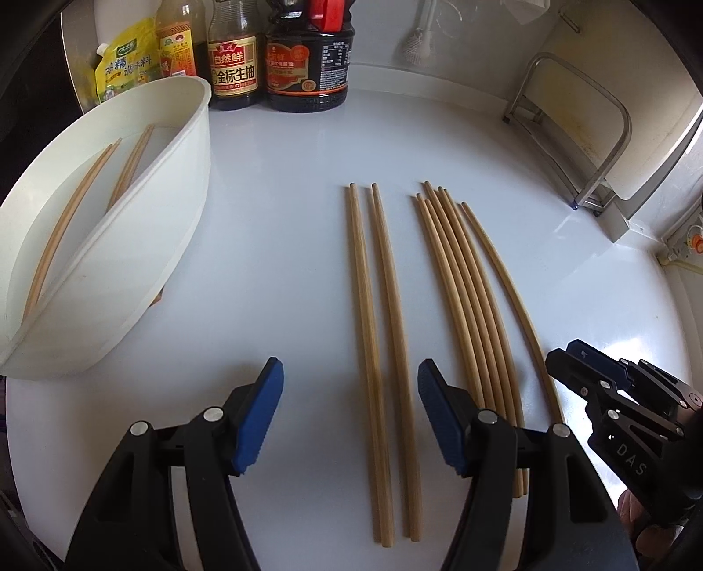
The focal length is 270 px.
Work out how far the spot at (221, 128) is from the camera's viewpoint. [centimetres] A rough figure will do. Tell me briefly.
23cm, roughly.
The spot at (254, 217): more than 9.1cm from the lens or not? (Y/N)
Y
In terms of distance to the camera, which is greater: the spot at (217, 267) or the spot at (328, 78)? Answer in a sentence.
The spot at (328, 78) lies farther out.
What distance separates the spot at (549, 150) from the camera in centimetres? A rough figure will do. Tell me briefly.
Roughly 27cm.
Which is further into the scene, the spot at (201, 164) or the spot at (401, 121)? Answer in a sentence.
I think the spot at (401, 121).
